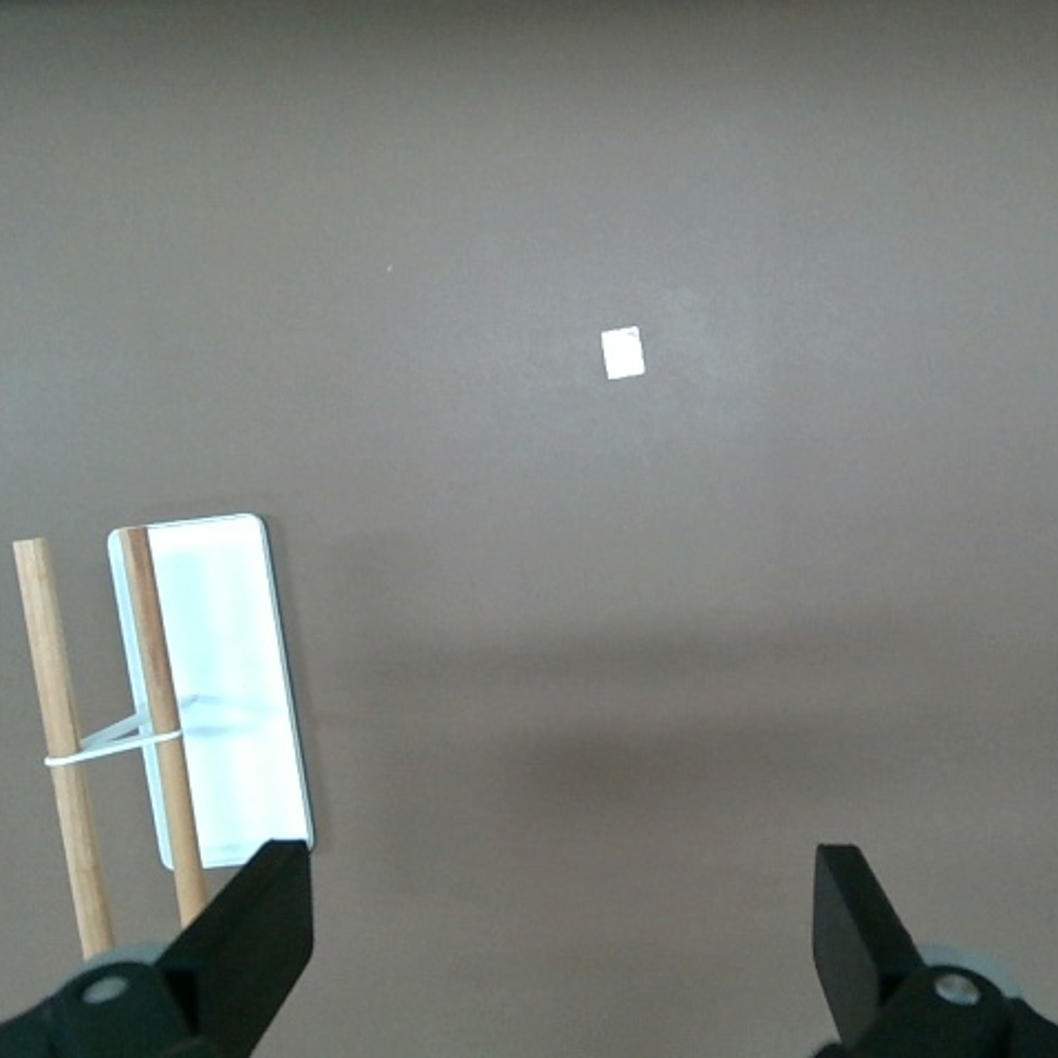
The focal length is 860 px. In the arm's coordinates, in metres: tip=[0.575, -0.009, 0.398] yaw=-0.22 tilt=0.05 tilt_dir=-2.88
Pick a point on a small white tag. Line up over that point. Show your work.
Small white tag: at (624, 355)
Where the gripper would land: (633, 563)
Offset right in the picture ≈ -0.003 m
Offset up in the picture ≈ 0.136 m
Picture right, in the arm's axes = (cos(yaw), sin(yaw)) = (cos(-0.22), sin(-0.22)) = (0.976, -0.218)
Picture up, in the arm's axes = (-sin(yaw), cos(yaw)) = (0.218, 0.976)
Move = offset right * picture right + offset up * picture up = -0.003 * (0.976, -0.218) + 0.136 * (0.218, 0.976) = (0.027, 0.133) m
Target = tip + move = (0.575, -0.009) + (0.027, 0.133) = (0.602, 0.124) m
Distance to move = sqrt(0.027^2 + 0.133^2) = 0.136 m
Already lined up (within 0.02 m)? 0.136 >= 0.02, so no
